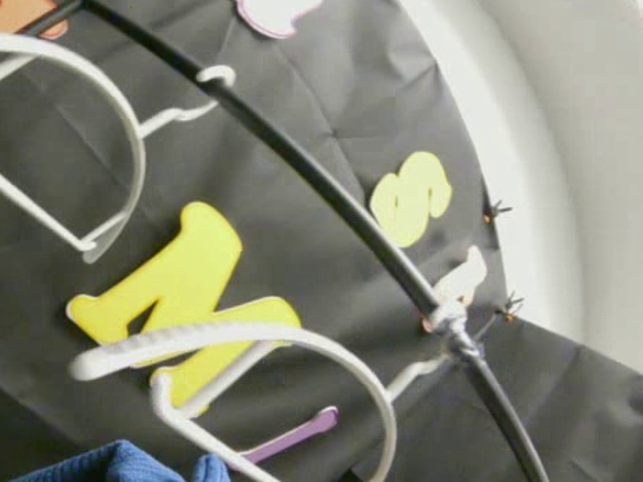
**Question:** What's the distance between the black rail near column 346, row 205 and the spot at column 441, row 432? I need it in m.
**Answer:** ~1.010 m.

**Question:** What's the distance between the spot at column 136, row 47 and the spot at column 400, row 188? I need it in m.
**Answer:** ~0.569 m.

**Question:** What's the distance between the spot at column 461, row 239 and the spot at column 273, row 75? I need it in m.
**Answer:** ~0.627 m.

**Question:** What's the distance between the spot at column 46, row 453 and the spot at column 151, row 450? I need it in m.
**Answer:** ~0.186 m.

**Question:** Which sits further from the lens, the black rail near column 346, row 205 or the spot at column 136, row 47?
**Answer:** The spot at column 136, row 47.

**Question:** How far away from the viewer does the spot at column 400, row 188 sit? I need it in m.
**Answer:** ~0.893 m.

